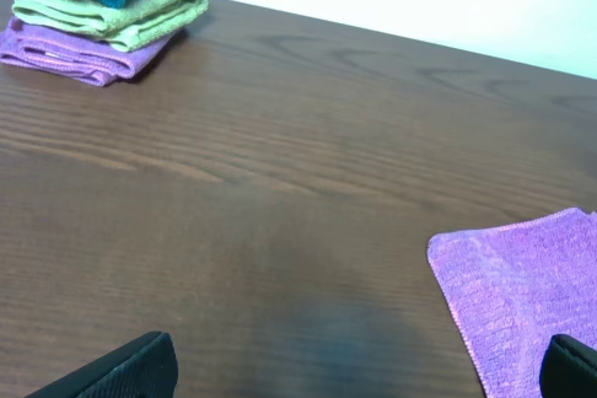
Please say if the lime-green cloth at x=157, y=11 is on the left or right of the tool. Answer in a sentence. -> Compared with the jaws, the lime-green cloth at x=157, y=11 is off to the left.
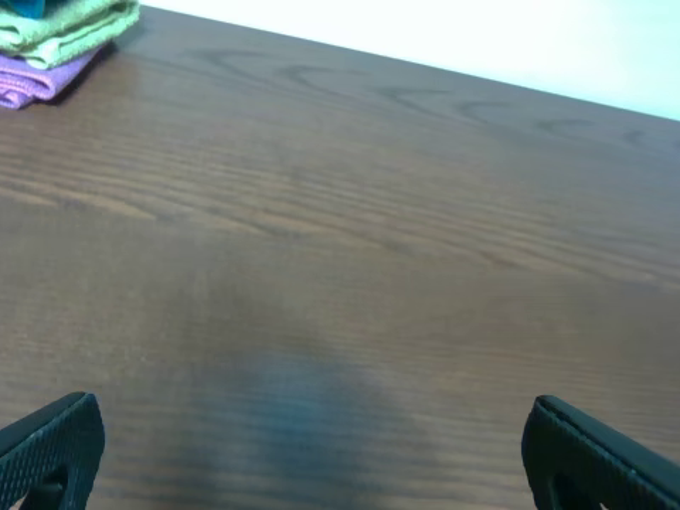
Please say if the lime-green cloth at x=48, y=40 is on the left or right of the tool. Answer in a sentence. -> Compared with the jaws, the lime-green cloth at x=48, y=40 is off to the left.
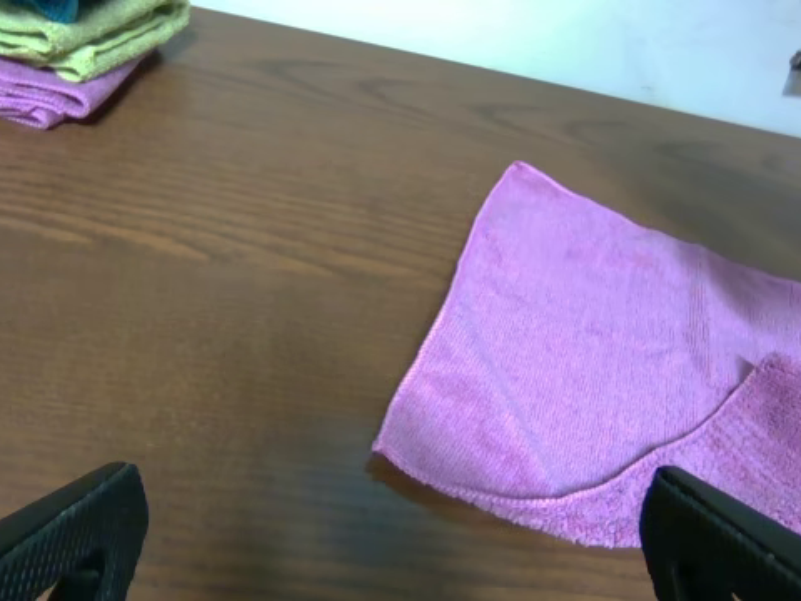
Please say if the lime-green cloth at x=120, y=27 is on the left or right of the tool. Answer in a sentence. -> Compared with the jaws, the lime-green cloth at x=120, y=27 is off to the left.
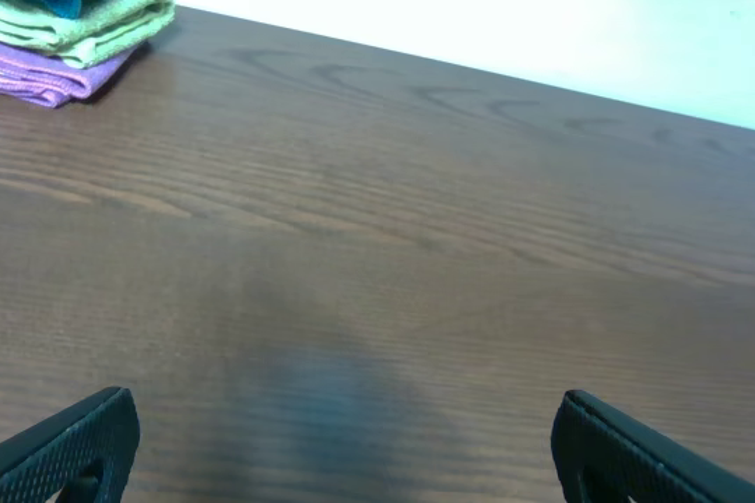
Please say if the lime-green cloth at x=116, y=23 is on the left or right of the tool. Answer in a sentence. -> Compared with the jaws, the lime-green cloth at x=116, y=23 is off to the left.
